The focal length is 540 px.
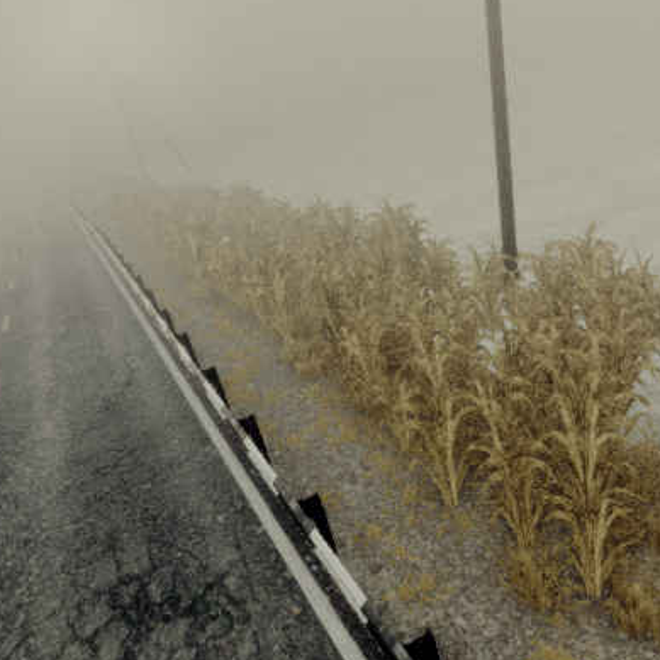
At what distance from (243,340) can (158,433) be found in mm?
3547

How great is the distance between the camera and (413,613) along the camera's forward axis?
224 inches

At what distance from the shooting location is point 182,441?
29.9 feet

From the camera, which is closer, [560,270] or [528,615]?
[528,615]

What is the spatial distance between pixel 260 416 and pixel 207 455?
4.08 ft

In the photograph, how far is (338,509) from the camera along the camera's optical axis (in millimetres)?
7227

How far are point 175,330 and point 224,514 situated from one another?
7579mm

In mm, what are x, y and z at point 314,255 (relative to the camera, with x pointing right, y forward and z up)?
(-369, 12769, 1811)

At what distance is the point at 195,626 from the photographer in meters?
5.97

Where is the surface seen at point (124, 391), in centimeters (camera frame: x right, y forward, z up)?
(-418, 1120, -119)

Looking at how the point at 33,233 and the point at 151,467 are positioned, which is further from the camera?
the point at 33,233

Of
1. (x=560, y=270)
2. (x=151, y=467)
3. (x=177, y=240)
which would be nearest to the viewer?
(x=151, y=467)

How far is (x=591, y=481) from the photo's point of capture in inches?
223

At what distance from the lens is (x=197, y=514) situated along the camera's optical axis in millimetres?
7480

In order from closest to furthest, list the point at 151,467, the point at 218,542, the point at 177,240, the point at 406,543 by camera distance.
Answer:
the point at 406,543 < the point at 218,542 < the point at 151,467 < the point at 177,240

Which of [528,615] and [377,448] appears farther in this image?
[377,448]

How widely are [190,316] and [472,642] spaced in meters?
11.0

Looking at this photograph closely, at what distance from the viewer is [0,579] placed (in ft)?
23.7

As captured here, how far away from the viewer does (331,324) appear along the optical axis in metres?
9.69

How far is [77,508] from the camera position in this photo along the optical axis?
813 centimetres

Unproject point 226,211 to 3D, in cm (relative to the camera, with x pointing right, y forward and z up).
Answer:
(-401, 2061, 465)
